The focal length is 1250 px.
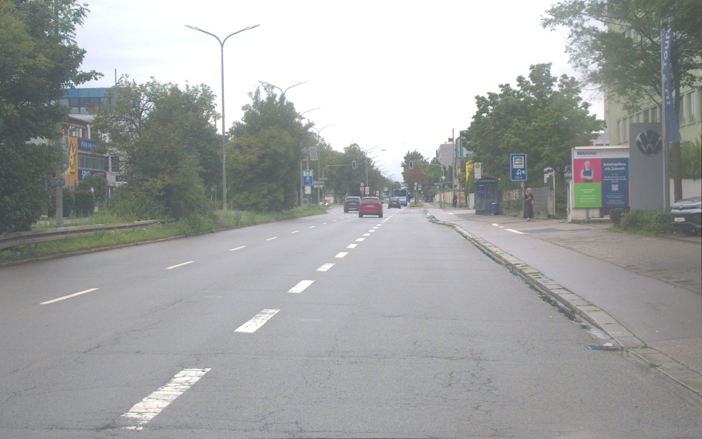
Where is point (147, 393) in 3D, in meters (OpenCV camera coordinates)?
(-1.59, 1.40, 9.87)

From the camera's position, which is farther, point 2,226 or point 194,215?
point 194,215

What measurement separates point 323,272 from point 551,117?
51996 mm

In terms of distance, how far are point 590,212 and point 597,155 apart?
8.32 ft

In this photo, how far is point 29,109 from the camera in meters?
27.9

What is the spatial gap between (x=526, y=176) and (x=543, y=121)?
10.9 ft

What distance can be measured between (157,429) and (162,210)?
3692cm

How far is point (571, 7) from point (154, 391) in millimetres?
33055

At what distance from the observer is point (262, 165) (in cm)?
7936

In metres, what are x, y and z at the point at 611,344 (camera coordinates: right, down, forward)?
(2.92, 1.43, 13.95)

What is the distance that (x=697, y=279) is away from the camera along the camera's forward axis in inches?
849

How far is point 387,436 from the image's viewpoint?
26.4ft

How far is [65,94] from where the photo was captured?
28995 mm

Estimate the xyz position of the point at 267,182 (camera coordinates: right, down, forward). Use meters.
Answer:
(-5.18, -2.05, 79.89)

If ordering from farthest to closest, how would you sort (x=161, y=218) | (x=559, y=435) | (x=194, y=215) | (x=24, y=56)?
(x=194, y=215) → (x=161, y=218) → (x=24, y=56) → (x=559, y=435)

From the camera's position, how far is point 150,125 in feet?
156

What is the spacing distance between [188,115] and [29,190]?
1928cm

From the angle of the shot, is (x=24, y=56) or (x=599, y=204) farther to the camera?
(x=599, y=204)

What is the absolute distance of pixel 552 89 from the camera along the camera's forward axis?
73.5 m

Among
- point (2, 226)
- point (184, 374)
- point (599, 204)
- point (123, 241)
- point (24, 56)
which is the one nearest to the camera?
point (184, 374)

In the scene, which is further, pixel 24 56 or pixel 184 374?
pixel 24 56

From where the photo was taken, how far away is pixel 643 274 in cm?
2358

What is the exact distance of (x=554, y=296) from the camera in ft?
66.9
